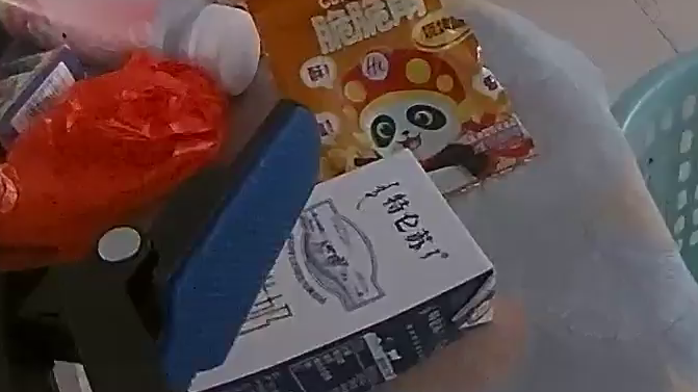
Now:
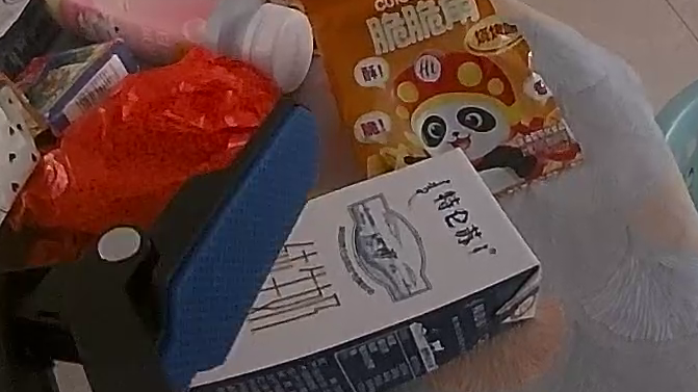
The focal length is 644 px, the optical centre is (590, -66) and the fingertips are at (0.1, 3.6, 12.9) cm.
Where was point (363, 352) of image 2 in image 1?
[318, 364]
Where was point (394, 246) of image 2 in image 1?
[345, 253]
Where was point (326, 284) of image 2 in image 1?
[276, 294]
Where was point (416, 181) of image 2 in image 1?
[365, 184]
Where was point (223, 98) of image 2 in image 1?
[167, 104]
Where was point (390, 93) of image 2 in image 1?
[337, 92]
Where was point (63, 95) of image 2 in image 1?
[12, 105]
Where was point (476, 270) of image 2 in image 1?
[429, 276]
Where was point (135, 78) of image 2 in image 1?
[81, 86]
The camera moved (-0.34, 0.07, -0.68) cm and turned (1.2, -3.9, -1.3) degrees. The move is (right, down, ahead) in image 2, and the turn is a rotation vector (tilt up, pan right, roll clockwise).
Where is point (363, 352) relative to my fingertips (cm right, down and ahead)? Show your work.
Same point in image 1: (318, 364)
Lens distortion: too large to triangulate
Depth ≈ 13.0 cm
Right of the camera ≈ -5.8 cm
Down from the camera ≈ 10.6 cm
From the fingertips = (right, down, depth) - fingertips = (-5.8, 10.6, 13.0) - (0.1, 3.6, 12.9) = (-5.9, 7.0, 0.1) cm
If I closed now, would that point be between the fingertips? no
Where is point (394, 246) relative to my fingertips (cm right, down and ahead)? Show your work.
Same point in image 1: (345, 253)
Lens distortion: too large to triangulate
Depth ≈ 15.4 cm
Right of the camera ≈ -5.3 cm
Down from the camera ≈ 8.5 cm
From the fingertips = (right, down, depth) - fingertips = (-5.3, 8.5, 15.4) - (0.1, 3.6, 12.9) = (-5.4, 4.9, 2.5) cm
If I closed now, would that point be between the fingertips? no
